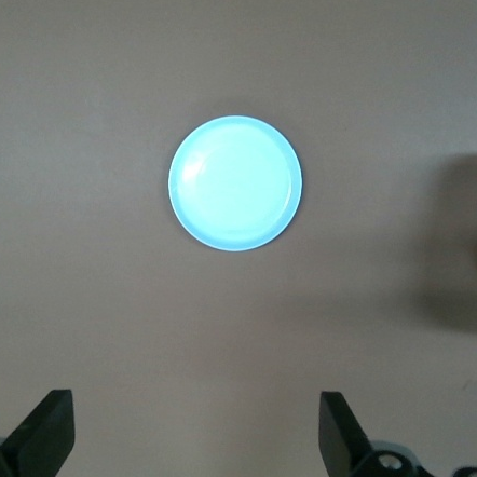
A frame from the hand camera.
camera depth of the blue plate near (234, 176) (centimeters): 59
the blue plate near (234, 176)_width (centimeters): 19
